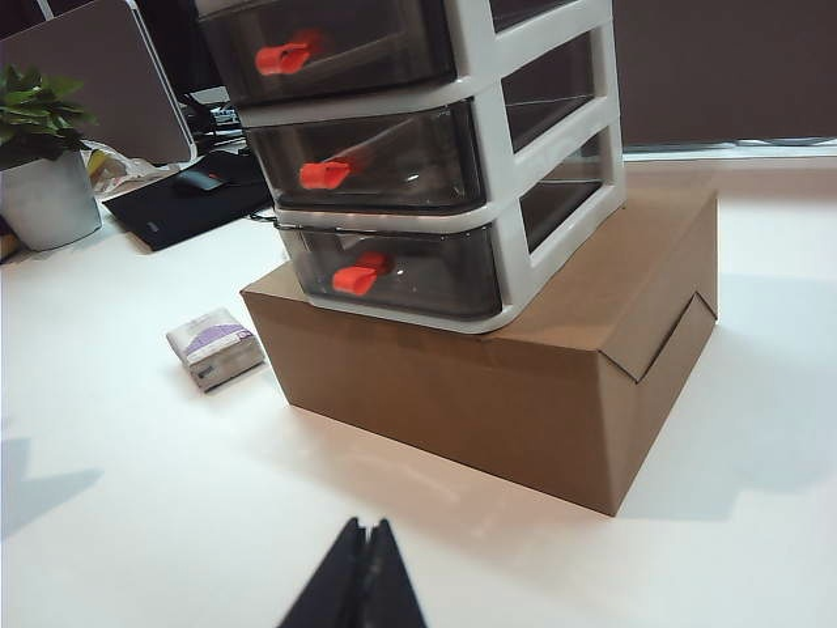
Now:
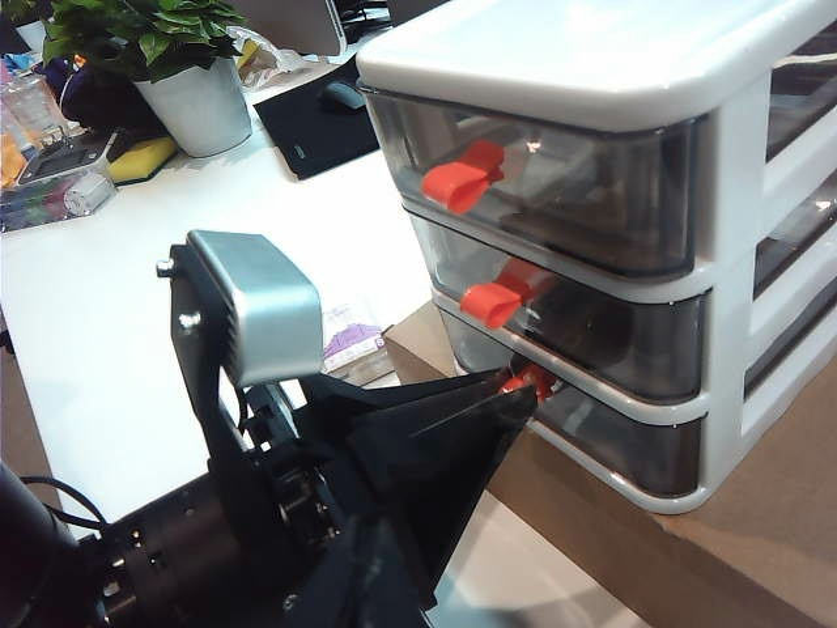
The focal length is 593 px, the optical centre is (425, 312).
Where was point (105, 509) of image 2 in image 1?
out of view
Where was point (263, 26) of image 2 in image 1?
[112, 142]
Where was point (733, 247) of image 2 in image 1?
[482, 73]
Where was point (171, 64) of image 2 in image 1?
[14, 157]
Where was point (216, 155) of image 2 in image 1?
[62, 246]
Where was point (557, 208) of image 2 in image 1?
[360, 55]
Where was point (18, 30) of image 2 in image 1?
out of view
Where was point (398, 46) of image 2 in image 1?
out of view
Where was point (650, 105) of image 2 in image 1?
out of view
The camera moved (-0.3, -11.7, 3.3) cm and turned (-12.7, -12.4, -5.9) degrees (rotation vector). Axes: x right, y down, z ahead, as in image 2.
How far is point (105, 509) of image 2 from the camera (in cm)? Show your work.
Same point in image 1: out of view, so can't triangulate
Depth: about 42.1 cm
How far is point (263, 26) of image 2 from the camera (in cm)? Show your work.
Same point in image 1: (112, 142)
Lens distortion: small
With the camera's turn undone = (112, 142) rotated by (12.7, 12.4, 5.9) degrees = (266, -17)
Parallax in y = -17 - 26 = -43 px
Pixels from centre = -17 - 312 = -329 px
Depth = (focal length * move down - pixels from centre * move ahead) / parallax = (593 * (-11.7) - (-329) * 3.3) / (-43) = (-6938.1 - (-1085.7)) / (-43) = -5852.4 / (-43) = 136.1 cm
